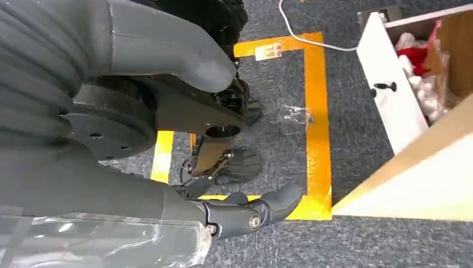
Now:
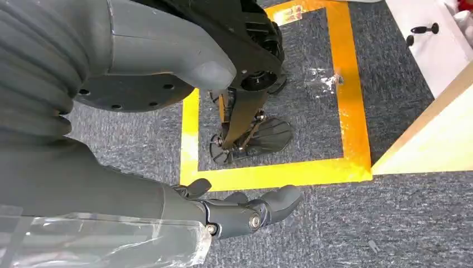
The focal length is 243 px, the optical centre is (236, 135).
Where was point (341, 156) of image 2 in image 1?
[305, 194]
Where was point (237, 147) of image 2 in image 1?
[206, 175]
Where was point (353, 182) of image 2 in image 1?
[313, 221]
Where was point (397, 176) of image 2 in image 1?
[354, 218]
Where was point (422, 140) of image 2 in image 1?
[365, 202]
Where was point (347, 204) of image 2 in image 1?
[307, 241]
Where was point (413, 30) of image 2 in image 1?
[375, 85]
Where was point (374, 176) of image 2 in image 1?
[334, 216]
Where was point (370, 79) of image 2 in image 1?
[338, 122]
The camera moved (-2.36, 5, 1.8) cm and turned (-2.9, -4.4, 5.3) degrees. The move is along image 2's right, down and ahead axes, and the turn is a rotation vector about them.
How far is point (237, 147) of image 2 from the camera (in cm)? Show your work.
Match in image 1: (206, 175)
Lens distortion: small
Corrected for the turn = (206, 175) rotated by (2.9, 4.4, -5.3) degrees = (228, 164)
Disparity in y = 164 − 147 = 17 px
Pixels from centre = 164 − 135 = 29 px
Depth = (focal length × move down − pixels from centre × move ahead) / disparity = (243 × 5 − 29 × 1.8) / 17 = (1215 − 52.2) / 17 = 1162.8 / 17 = 68.4 cm
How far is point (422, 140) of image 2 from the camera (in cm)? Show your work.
Match in image 1: (365, 202)
Lens distortion: small
Corrected for the turn = (365, 202) rotated by (2.9, 4.4, -5.3) degrees = (394, 178)
Disparity in y = 178 − 140 = 38 px
Pixels from centre = 178 − 135 = 43 px
Depth = (focal length × move down − pixels from centre × move ahead) / disparity = (243 × 5 − 43 × 1.8) / 38 = (1215 − 77.4) / 38 = 1137.6 / 38 = 29.9 cm
